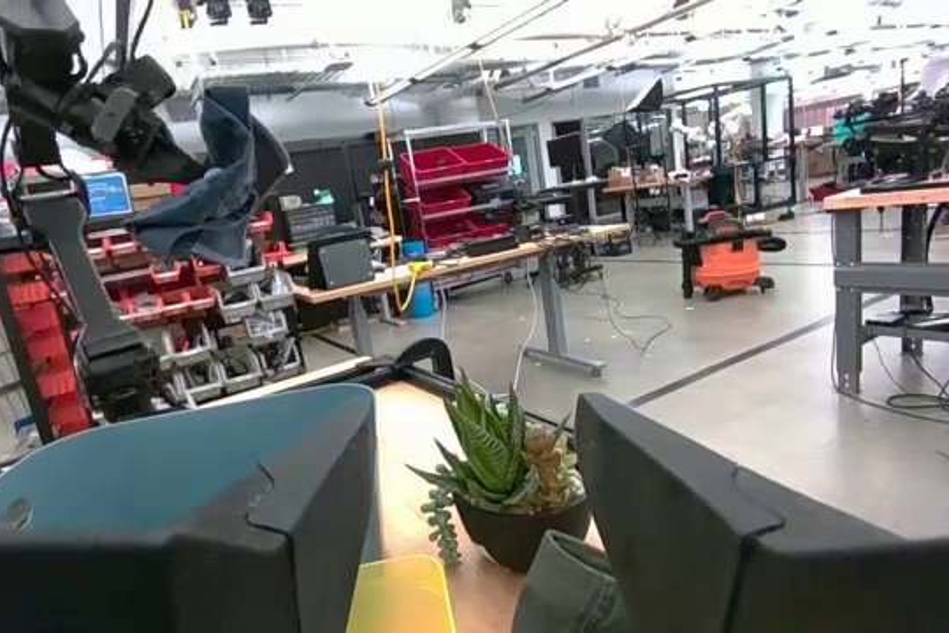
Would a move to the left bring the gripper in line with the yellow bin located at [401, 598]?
Yep

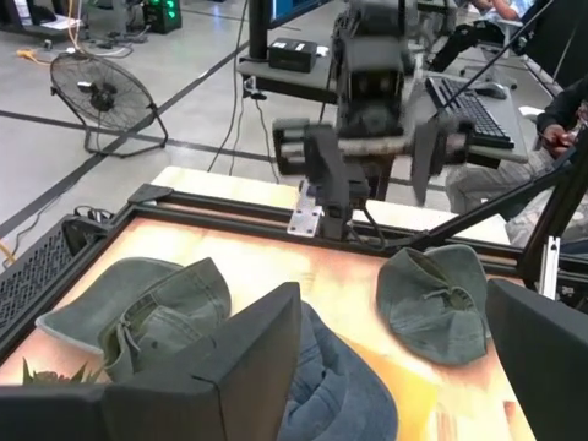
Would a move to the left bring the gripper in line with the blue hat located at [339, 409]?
Yep

